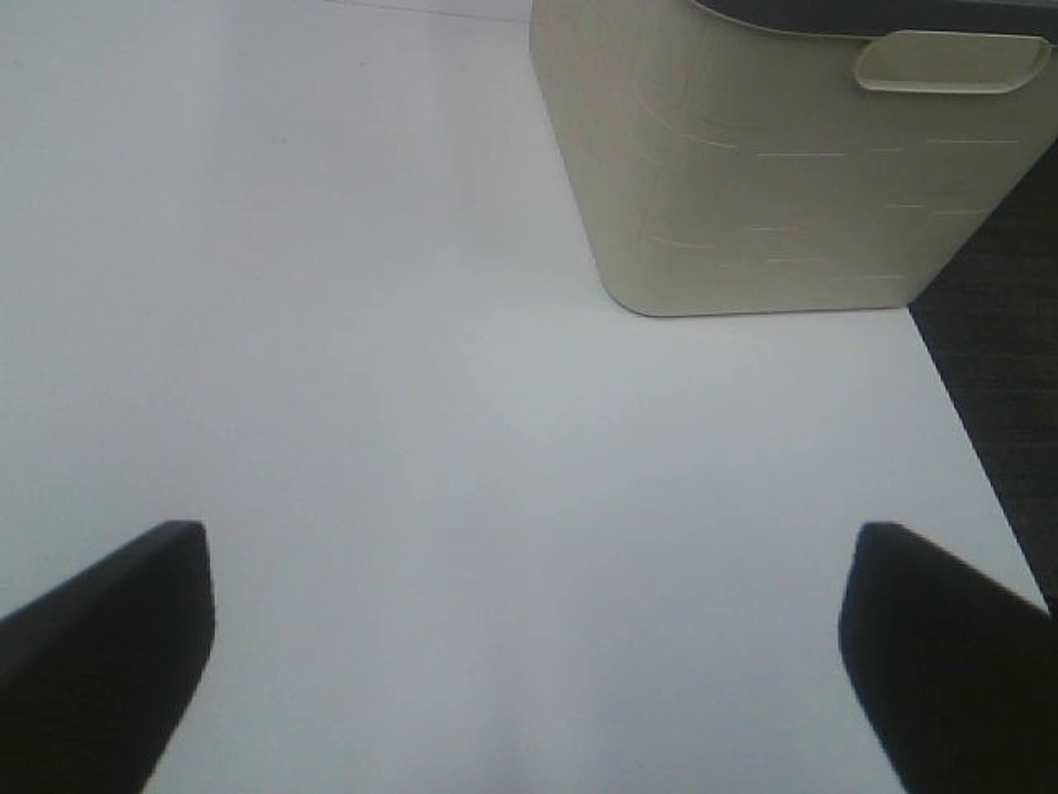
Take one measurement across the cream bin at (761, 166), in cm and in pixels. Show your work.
Real span ≈ 27.2 cm
Edge pixels: (562, 158), (1037, 158)
Span in pixels = 1037 - 562 = 475 px
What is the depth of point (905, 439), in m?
0.47
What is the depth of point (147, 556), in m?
0.10
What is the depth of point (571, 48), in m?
0.52
